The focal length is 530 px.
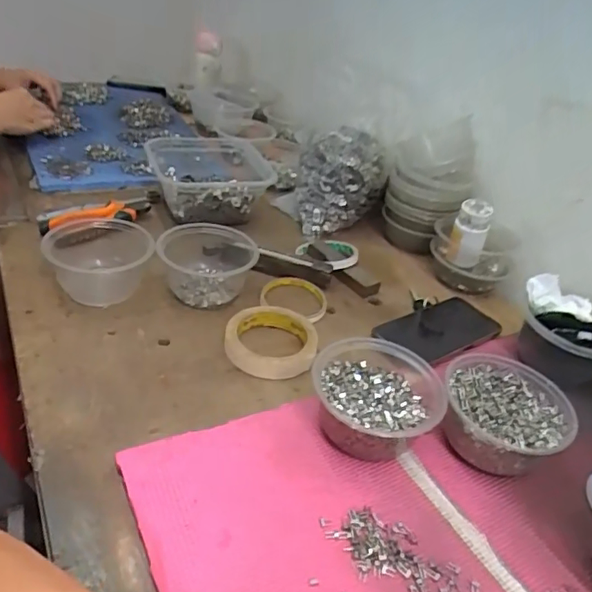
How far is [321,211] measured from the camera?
0.79 m

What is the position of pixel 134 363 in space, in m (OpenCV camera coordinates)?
(-0.161, 0.067, 0.532)

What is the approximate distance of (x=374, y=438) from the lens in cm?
43.5

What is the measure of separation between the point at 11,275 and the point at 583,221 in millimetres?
701

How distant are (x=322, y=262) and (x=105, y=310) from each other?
10.68 inches

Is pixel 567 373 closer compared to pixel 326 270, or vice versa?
pixel 567 373

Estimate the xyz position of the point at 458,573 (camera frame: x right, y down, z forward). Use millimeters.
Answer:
(119, 203, 390)

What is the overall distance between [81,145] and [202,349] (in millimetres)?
537

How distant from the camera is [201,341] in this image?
1.865ft

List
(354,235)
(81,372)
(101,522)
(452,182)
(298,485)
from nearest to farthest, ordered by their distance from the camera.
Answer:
(101,522) → (298,485) → (81,372) → (452,182) → (354,235)

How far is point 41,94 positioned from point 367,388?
2.799ft

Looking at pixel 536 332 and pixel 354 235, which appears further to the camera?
pixel 354 235

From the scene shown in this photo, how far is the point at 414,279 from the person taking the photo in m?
0.76

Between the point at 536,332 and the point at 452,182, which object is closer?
the point at 536,332

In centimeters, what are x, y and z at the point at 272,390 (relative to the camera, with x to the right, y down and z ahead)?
(-2.3, 9.3, 52.9)

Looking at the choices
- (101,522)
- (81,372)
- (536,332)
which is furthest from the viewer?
(536,332)

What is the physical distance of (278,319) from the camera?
1.982 ft

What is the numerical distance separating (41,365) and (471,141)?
577 millimetres

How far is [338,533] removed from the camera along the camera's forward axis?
1.326ft

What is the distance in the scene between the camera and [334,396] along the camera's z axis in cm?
45.2

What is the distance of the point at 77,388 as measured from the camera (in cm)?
49.8

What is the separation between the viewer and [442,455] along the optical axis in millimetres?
486

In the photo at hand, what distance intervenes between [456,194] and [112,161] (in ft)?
1.79
